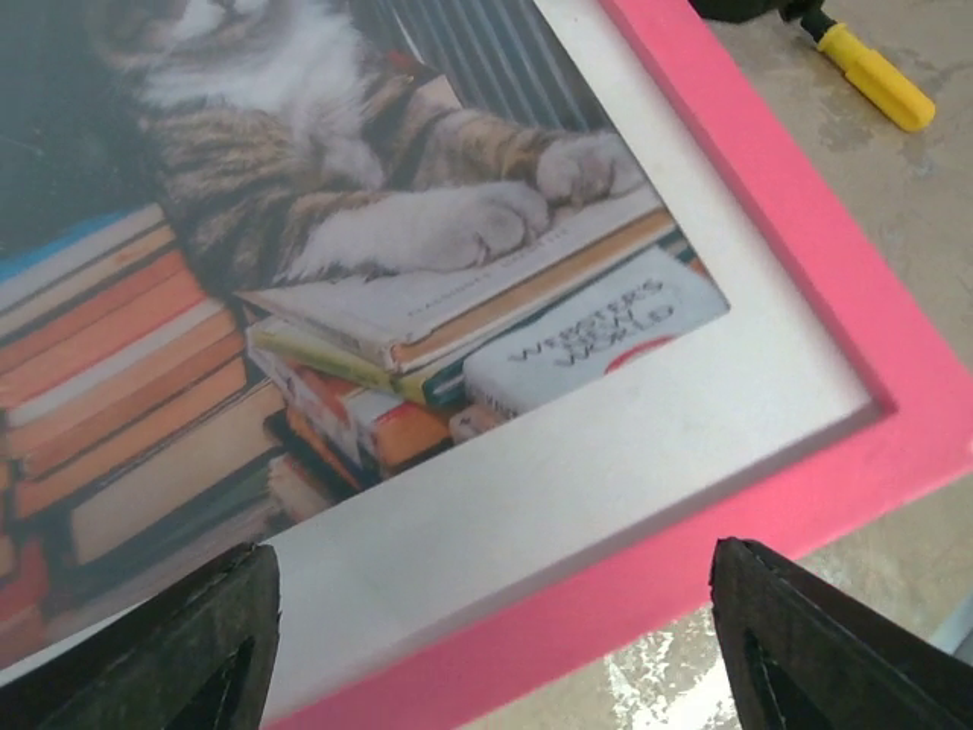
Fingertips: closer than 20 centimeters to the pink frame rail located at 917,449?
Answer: Yes.
